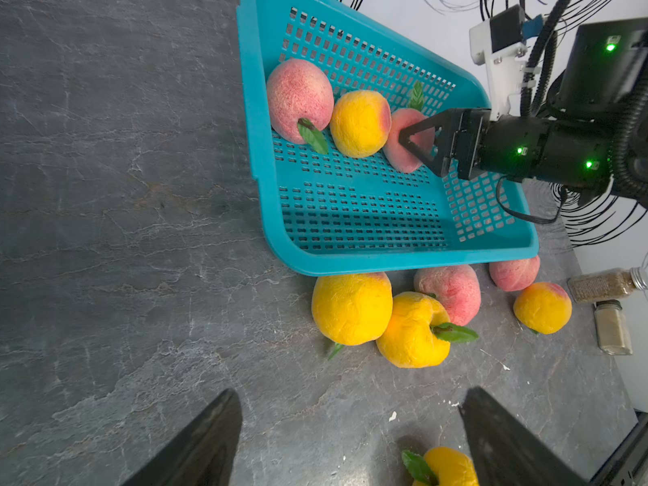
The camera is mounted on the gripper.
Q1. How much do the fingers need to go left or right to get in line with the pink peach located at 298,83?
A1. 50 mm to the left

Q2. What's the approach-axis offset to the pink peach located at 298,83 from the fingertips?
A2. 236 mm

Q3. How far should the end effector advance along its axis to be level with the turquoise basket located at 352,216?
A3. 253 mm

Q4. Check whether the end effector's approach axis comes within 20 mm of the turquoise basket located at 352,216. Reply YES or NO.
A4. NO

